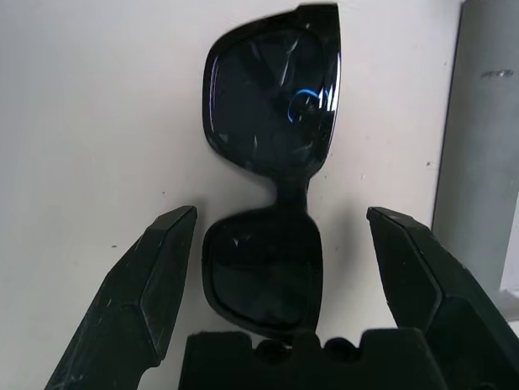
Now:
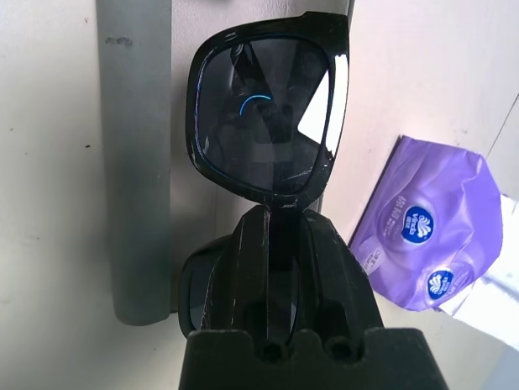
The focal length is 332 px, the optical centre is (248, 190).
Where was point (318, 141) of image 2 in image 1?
moved
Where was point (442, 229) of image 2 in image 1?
out of view
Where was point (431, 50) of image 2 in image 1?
out of view
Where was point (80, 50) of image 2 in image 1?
[444, 88]
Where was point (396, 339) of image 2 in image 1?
on the gripper
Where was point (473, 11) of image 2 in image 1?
out of view
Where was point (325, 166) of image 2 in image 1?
moved
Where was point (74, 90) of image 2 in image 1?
[434, 118]
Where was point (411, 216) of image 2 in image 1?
out of view
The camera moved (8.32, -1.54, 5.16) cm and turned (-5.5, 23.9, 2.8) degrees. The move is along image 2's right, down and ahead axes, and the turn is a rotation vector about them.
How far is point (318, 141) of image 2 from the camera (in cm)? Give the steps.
Same point in image 1: it moved, so can't triangulate
Depth by eye ≈ 11.2 cm
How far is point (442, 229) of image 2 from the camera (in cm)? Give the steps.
Same point in image 1: out of view, so can't triangulate
Depth by eye ≈ 22.4 cm
